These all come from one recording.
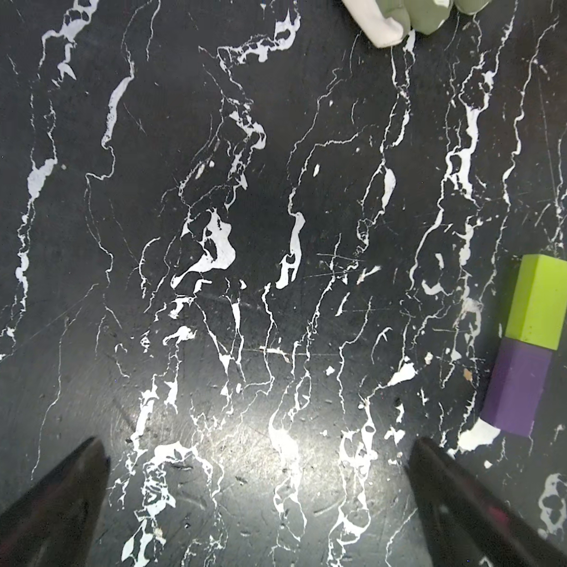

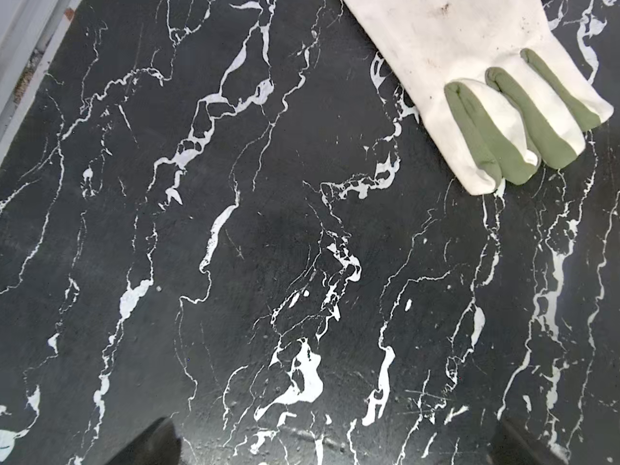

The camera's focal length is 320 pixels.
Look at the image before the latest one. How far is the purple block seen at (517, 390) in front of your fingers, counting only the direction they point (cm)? 10.5
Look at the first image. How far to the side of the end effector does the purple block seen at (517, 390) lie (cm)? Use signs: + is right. 18.0
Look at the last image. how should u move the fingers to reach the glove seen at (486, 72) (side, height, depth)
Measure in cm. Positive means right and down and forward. 11.5, -9.4, 22.2
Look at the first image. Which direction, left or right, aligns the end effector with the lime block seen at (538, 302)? right
